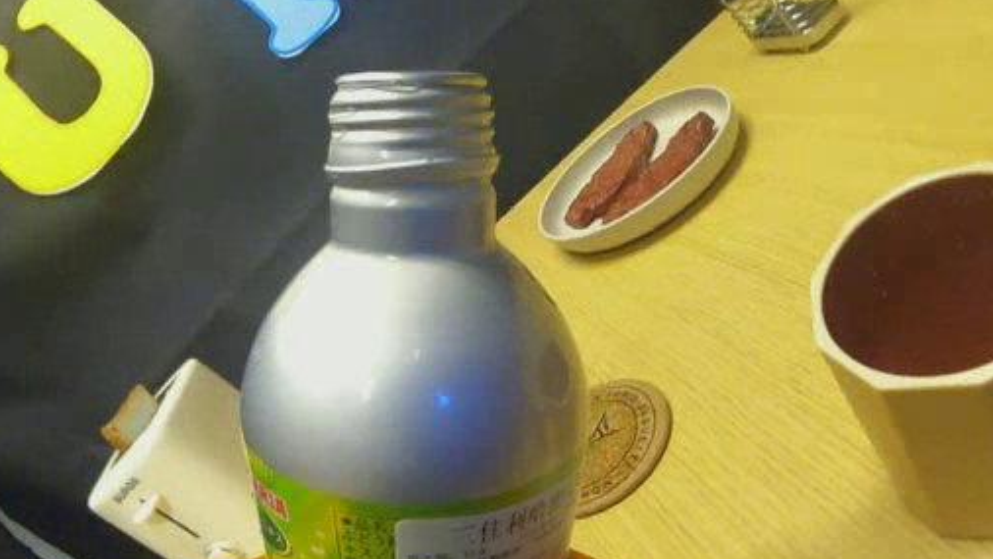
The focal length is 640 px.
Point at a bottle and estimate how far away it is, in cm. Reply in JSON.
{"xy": [415, 377], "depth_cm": 8.8}
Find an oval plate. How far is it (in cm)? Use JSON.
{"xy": [589, 240], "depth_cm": 48.2}
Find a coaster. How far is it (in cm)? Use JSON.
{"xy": [632, 410], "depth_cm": 32.2}
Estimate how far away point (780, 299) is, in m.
0.307
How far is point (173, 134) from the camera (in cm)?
72.5
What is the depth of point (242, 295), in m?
0.782
